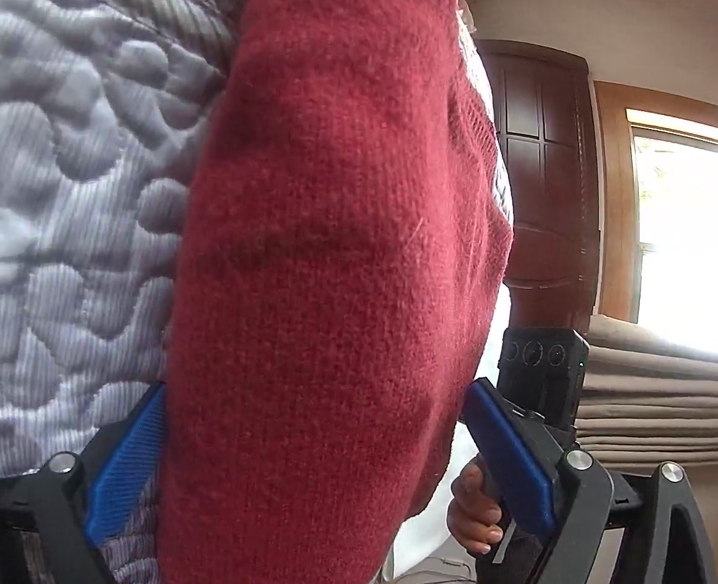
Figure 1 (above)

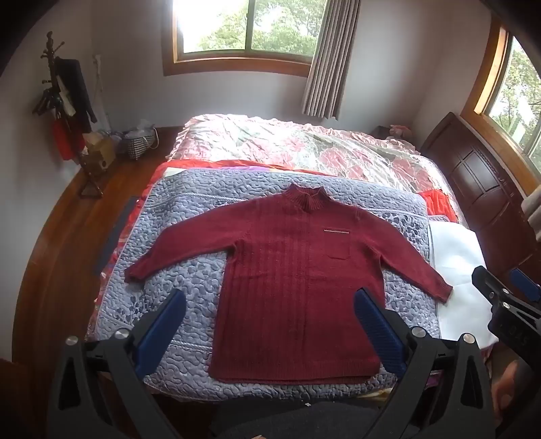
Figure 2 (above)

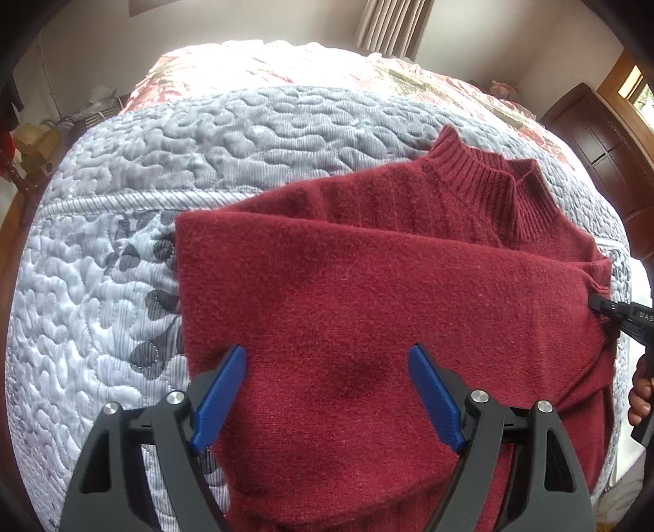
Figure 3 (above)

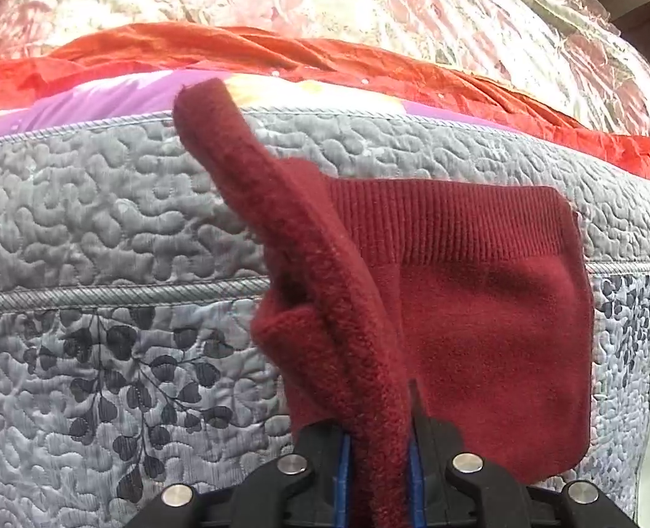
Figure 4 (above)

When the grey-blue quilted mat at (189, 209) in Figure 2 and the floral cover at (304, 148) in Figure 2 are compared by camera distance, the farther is the floral cover.
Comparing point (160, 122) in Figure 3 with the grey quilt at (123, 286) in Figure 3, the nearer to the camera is the grey quilt at (123, 286) in Figure 3.
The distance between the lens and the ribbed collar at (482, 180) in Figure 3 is 17 centimeters.
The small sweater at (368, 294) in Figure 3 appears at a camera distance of 14 centimeters.
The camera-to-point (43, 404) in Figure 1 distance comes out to 8 centimeters.
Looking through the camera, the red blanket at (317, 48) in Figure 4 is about 58 centimeters away.
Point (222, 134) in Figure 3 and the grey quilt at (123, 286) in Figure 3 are 13 centimeters apart.
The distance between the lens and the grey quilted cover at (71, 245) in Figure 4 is 26 centimeters.
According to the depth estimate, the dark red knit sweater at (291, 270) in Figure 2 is 57 centimeters from the camera.
